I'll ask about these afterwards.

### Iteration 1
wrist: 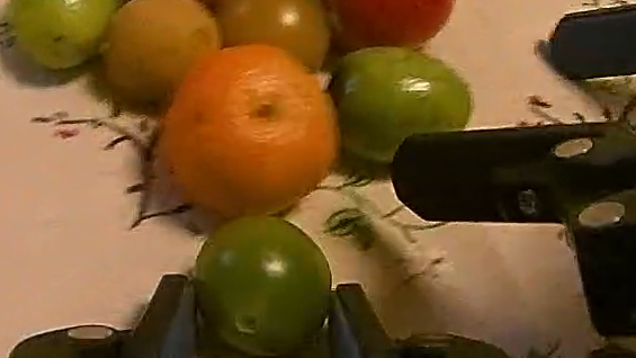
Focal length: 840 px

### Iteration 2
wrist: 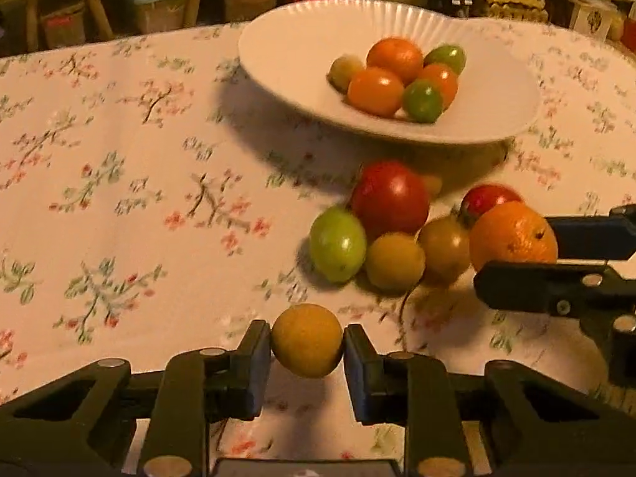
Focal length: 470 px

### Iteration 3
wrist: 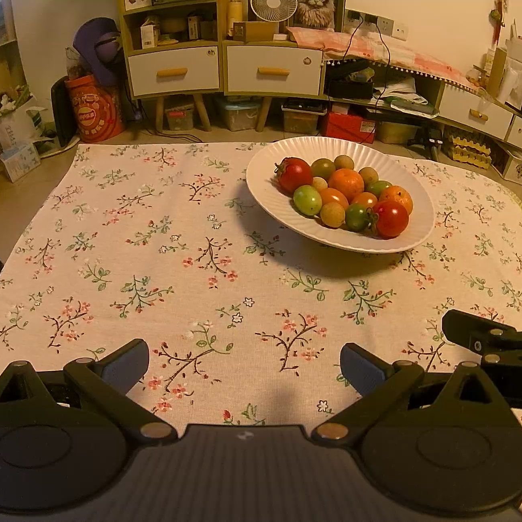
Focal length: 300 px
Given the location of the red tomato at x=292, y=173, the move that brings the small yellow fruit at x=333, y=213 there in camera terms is 34 mm to the left, 45 mm up and 19 mm forward.
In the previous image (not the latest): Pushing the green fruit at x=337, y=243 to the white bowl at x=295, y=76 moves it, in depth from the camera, farther
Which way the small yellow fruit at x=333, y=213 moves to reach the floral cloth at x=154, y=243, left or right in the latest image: left.
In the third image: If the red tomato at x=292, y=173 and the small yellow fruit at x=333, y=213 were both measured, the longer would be the red tomato.
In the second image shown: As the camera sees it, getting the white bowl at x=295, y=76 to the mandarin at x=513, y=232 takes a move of 83 mm to the right, 103 mm down and 140 mm back.
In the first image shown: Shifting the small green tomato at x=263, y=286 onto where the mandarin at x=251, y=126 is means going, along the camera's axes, 2 mm to the left, 28 mm up and 18 mm forward.
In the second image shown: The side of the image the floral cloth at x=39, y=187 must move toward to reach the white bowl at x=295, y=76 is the right.
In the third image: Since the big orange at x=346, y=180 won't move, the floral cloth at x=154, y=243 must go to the right in the image to meet it.
